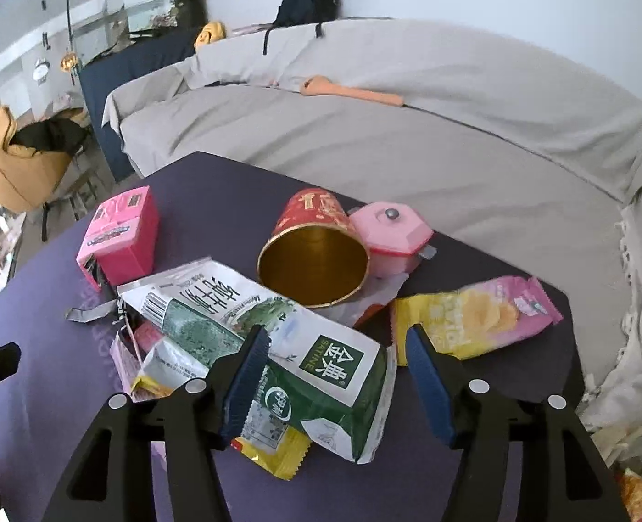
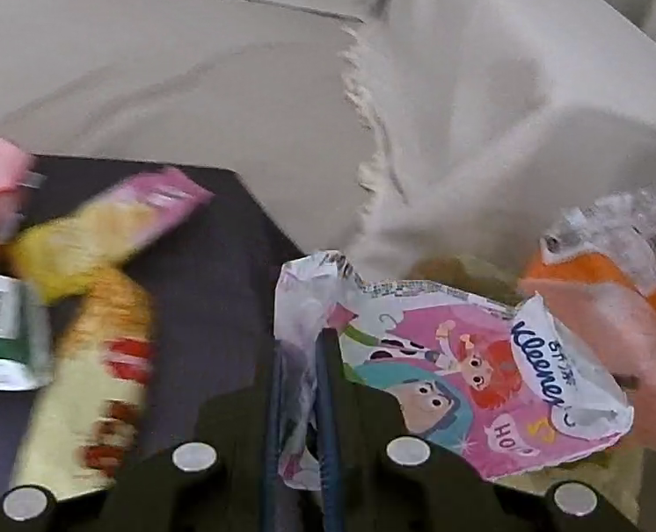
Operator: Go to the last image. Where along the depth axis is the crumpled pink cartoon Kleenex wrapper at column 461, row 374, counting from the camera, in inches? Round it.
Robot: Depth: 6 inches.
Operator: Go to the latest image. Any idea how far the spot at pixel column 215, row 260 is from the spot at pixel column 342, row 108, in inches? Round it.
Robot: Close to 12 inches.
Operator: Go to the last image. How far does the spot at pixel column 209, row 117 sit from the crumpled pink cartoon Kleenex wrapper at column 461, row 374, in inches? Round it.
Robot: It's about 17 inches.
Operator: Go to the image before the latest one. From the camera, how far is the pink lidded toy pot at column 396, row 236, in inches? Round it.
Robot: That's 8 inches.
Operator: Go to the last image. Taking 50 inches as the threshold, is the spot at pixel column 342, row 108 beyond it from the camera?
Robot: no
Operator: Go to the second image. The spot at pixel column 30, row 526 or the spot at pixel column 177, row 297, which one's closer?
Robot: The spot at pixel column 30, row 526, by the look of it.
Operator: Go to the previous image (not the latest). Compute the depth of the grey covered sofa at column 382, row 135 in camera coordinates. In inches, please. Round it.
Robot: Maybe 20 inches.
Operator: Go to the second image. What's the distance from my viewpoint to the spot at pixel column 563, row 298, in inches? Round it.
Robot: 9 inches, roughly.
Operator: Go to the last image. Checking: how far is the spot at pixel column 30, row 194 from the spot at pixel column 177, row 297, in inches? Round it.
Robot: Approximately 5 inches.
